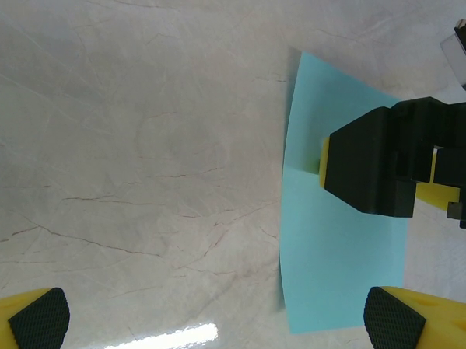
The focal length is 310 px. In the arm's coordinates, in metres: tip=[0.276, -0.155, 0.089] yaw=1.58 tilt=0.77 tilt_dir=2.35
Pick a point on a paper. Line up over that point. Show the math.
Paper: at (340, 252)
Where the gripper would land: (131, 264)
Gap right in the picture ≈ 0.172 m
Gap up in the picture ≈ -0.011 m (as if seen from straight overhead; perspective puts the point's pixel above the landing spot)
Picture right, in the arm's axes = (cos(yaw), sin(yaw)) = (cos(1.58), sin(1.58)) = (-0.009, 1.000)
Picture up, in the arm's axes = (-sin(yaw), cos(yaw)) = (-1.000, -0.009)
Move = gap right × picture right + gap up × picture up = 0.172 × (-0.009, 1.000) + (-0.011) × (-1.000, -0.009) = (0.009, 0.172) m
Target = tip + move = (0.276, -0.155) + (0.009, 0.172) = (0.285, 0.017) m
Length of the move = √(0.009² + 0.172²) = 0.172 m
Lined up to begin with (within 0.02 m)? 0.172 ≥ 0.02, so no
